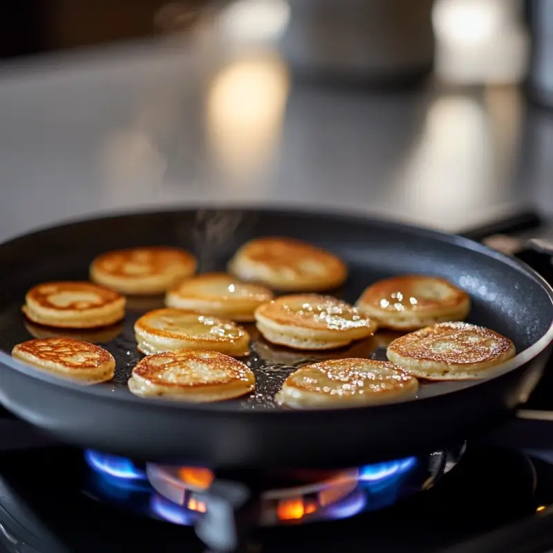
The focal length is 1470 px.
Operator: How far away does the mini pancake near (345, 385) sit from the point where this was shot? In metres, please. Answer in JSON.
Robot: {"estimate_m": 0.687}
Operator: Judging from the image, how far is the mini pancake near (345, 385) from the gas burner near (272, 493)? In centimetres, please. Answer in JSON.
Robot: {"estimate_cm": 6.3}
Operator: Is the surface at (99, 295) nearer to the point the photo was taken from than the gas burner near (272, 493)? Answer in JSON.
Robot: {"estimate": false}
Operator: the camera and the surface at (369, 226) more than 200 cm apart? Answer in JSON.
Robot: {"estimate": false}
